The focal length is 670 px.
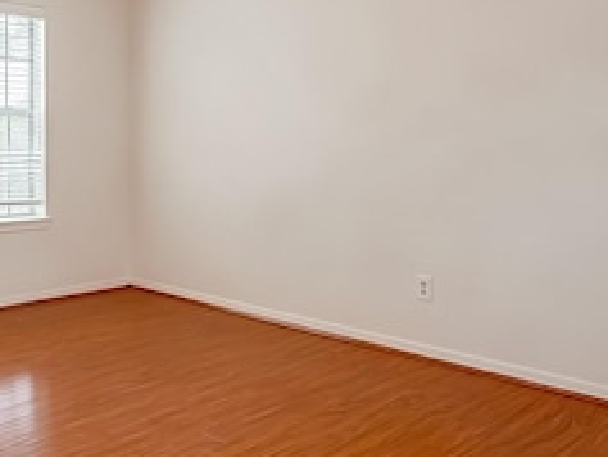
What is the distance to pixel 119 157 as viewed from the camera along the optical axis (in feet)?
18.0

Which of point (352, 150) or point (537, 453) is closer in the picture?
point (537, 453)

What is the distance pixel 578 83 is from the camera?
12.2 feet

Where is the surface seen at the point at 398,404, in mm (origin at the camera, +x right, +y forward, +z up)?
(382, 3552, -802)

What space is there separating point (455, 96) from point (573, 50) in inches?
23.4

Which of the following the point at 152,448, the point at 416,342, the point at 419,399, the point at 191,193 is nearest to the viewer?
the point at 152,448

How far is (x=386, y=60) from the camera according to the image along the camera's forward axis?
426 centimetres

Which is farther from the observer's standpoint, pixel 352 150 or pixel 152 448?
pixel 352 150

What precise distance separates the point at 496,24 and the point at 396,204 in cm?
113

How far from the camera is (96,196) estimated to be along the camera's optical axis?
5323mm

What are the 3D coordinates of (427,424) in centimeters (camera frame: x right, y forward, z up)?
(47, 334, -83)

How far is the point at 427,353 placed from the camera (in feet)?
14.1

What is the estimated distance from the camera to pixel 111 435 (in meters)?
2.86

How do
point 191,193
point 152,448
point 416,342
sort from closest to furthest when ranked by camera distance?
point 152,448 → point 416,342 → point 191,193

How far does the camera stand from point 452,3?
4.01m

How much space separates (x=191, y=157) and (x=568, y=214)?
256cm

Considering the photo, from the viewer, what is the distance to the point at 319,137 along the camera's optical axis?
4.57 m

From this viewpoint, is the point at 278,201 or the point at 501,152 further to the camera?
the point at 278,201

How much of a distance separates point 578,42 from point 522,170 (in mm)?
677

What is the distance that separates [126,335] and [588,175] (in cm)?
267

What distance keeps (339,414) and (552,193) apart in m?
1.55

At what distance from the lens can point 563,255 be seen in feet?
12.7

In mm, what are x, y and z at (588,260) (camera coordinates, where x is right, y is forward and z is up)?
(1271, 3802, -116)
